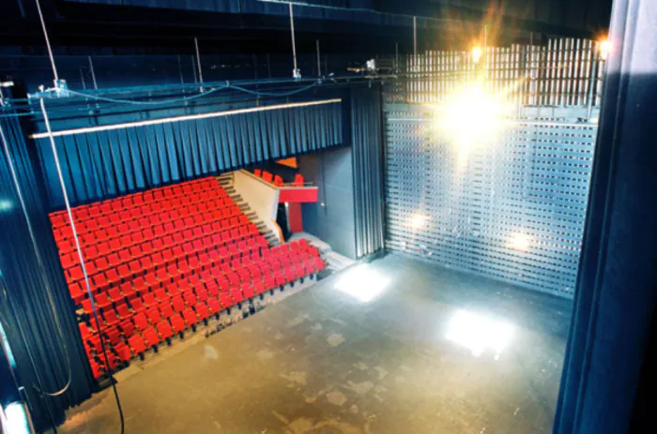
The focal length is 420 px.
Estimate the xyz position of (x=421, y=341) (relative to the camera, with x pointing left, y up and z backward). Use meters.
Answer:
(-2.00, -2.68, -9.11)

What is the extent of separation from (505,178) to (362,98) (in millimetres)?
4443

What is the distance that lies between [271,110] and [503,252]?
23.0ft

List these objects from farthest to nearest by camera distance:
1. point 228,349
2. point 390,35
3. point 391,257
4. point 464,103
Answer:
1. point 391,257
2. point 464,103
3. point 228,349
4. point 390,35

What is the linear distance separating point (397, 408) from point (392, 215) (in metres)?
6.84

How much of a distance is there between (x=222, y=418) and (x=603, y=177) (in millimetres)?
7298

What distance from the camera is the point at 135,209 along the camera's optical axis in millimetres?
13930

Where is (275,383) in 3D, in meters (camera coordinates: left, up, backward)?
(1.01, -3.20, -8.12)

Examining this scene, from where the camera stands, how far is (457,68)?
11.0m

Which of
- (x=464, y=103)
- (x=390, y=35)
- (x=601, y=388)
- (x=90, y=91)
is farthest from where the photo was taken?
(x=464, y=103)

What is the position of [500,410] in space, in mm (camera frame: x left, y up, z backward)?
(-2931, -3291, -7230)

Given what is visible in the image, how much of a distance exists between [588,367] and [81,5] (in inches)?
194

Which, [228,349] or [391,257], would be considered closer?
[228,349]

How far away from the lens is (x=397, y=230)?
1327cm

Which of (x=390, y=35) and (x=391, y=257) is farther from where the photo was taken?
(x=391, y=257)

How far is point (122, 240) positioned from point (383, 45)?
9.08 meters

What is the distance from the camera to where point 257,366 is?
28.4ft

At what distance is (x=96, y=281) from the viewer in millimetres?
10742

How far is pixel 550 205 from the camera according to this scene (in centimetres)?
995

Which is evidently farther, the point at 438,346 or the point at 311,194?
the point at 311,194

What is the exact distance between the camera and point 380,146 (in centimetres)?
1272

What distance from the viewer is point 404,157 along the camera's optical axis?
12516 millimetres

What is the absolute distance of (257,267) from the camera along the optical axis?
39.3 ft
